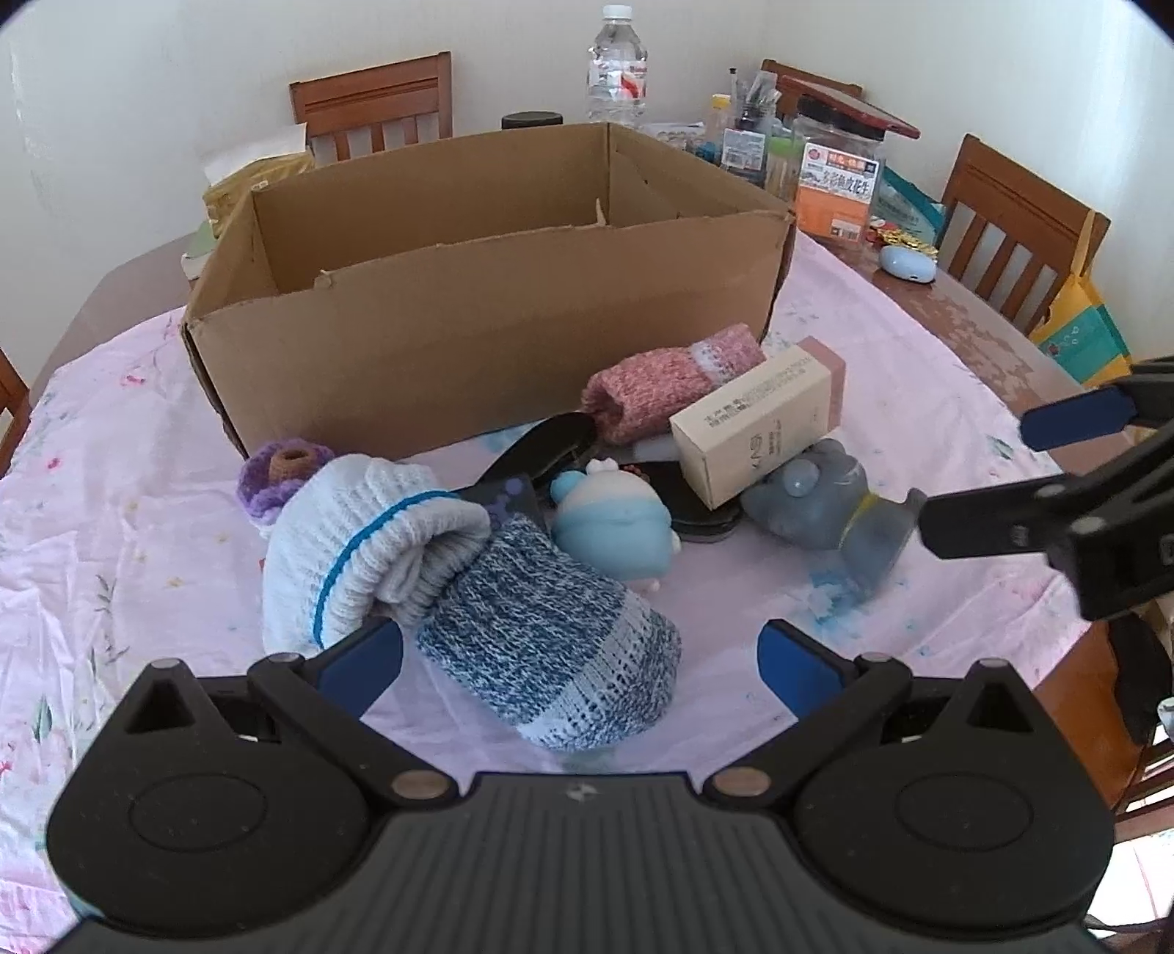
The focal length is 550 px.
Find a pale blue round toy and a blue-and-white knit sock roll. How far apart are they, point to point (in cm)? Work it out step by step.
Pale blue round toy: at (612, 528), depth ≈ 18.9 cm
Blue-and-white knit sock roll: at (544, 639), depth ≈ 15.3 cm
Offset in the image plane ≈ 3.7 cm
Depth offset = 18.9 − 15.3 = 3.6 cm
Distance = √(offset in the image plane² + depth offset²) = √(3.7² + 3.6²) = 5.2 cm
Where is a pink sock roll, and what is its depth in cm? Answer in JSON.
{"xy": [660, 390], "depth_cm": 21.9}
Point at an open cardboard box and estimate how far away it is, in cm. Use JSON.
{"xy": [469, 345], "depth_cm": 22.7}
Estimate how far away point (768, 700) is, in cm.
18.6
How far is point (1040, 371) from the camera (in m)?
0.354
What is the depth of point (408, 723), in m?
0.179
